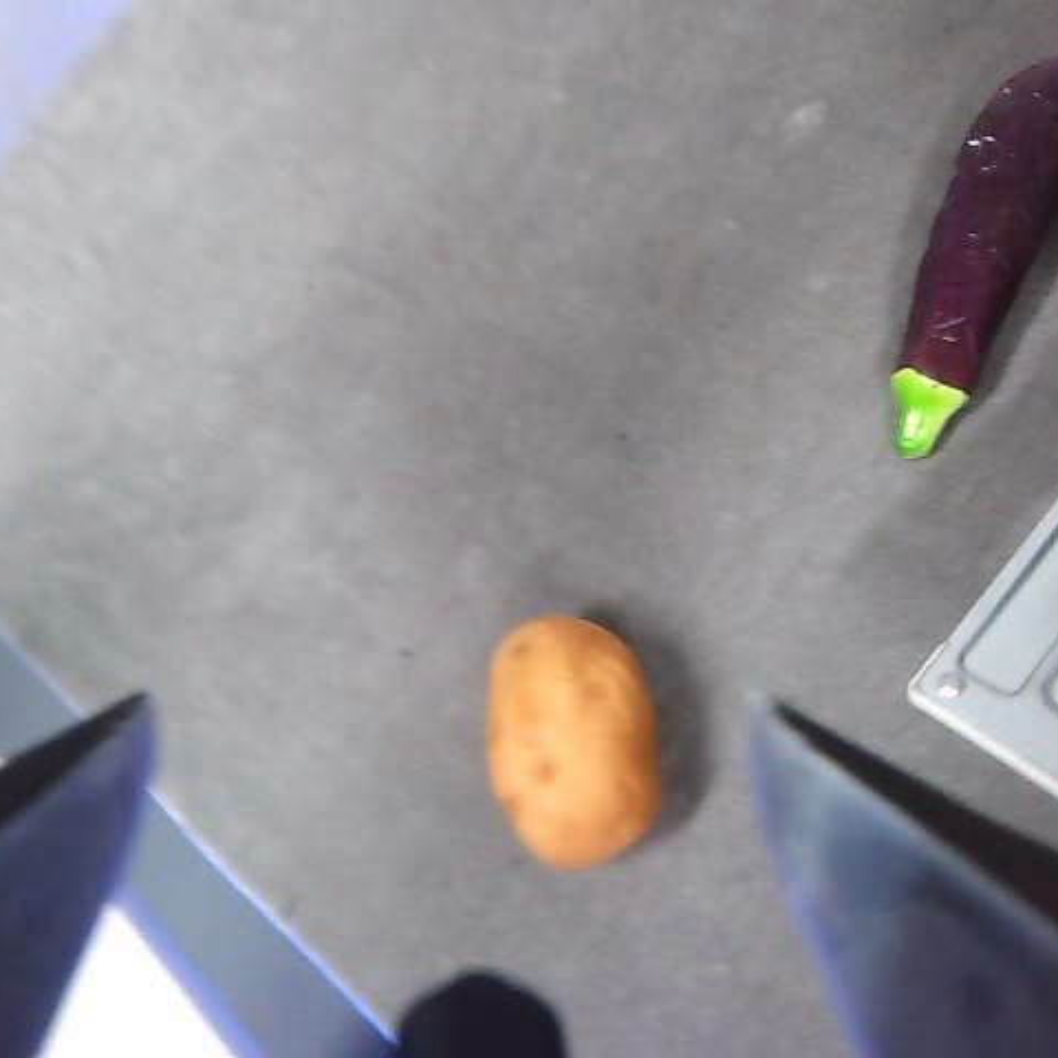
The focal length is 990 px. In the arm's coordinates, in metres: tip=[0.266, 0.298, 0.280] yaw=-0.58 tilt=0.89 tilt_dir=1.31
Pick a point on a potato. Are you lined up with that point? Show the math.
Potato: pixel (576, 739)
Where the gripper would land if lowered vertically: (724, 910)
Error right in the image ≈ -0.036 m
Error up in the image ≈ 0.050 m
Image right, in the arm's axes = (cos(yaw), sin(yaw)) = (cos(-0.58), sin(-0.58)) = (0.836, -0.548)
Image up, in the arm's axes = (-sin(yaw), cos(yaw)) = (0.548, 0.836)
Move = error right × image right + error up × image up = -0.036 × (0.836, -0.548) + 0.050 × (0.548, 0.836) = (-0.003, 0.062) m
New position = tip + move = (0.266, 0.298) + (-0.003, 0.062) = (0.263, 0.360) m
Distance to move = √((-0.003)² + 0.062²) = 0.062 m
Lined up (within 0.02 m)? 0.062 ≥ 0.02, so no
